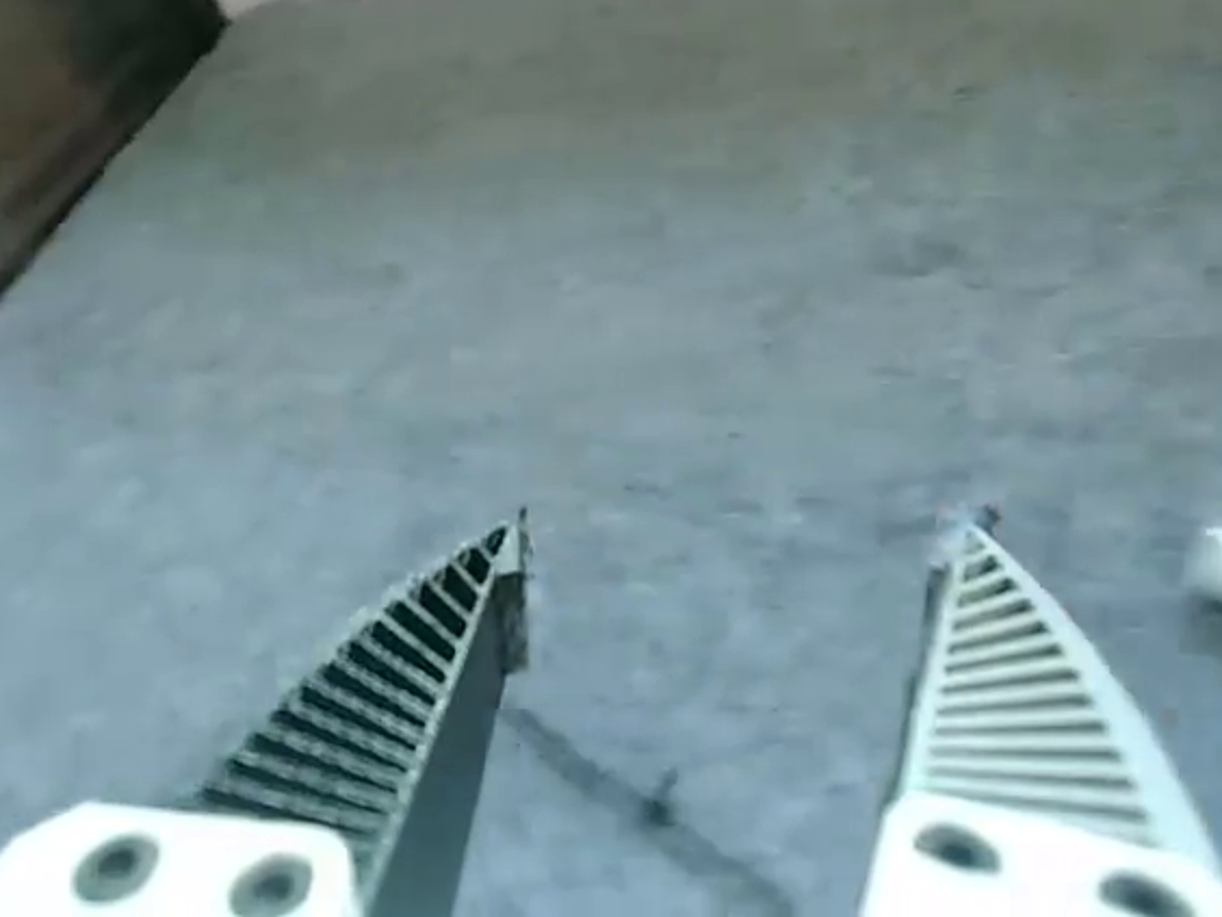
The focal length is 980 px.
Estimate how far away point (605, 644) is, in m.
0.25
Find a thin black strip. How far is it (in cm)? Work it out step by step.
Location: (599, 775)
Opposite edges: (634, 828), (676, 772)
Size in pixels = sqrt((676 - 634)**2 + (828 - 772)**2) = 70 px
Real size ~ 1.5 cm
Distance = focal length * real size / size in pixels = 980 * 1.5 / 70 = 21.0 cm
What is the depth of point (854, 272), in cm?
29.6
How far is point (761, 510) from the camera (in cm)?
25.7
